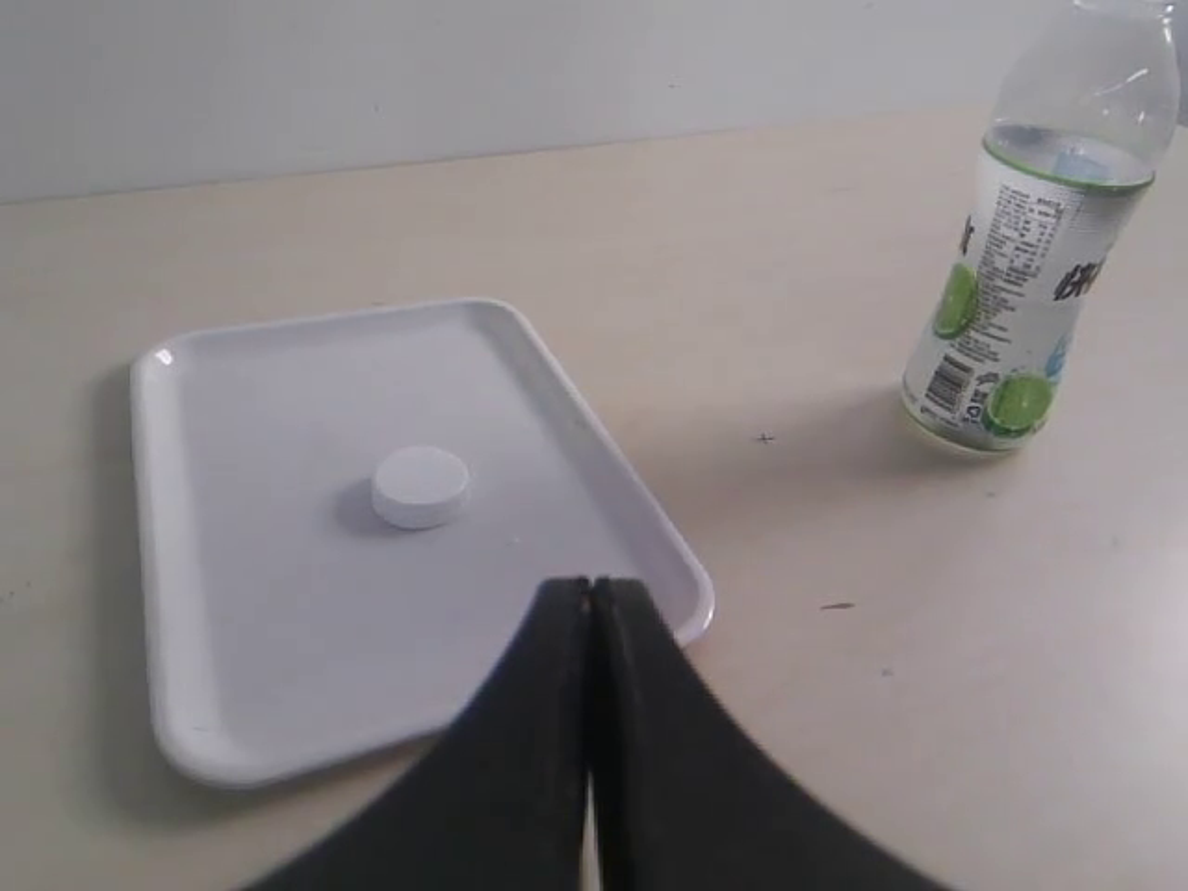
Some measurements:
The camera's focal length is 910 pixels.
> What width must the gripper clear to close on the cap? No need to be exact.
~4 centimetres
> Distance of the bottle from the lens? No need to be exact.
~40 centimetres
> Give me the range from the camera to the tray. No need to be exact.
~29 centimetres
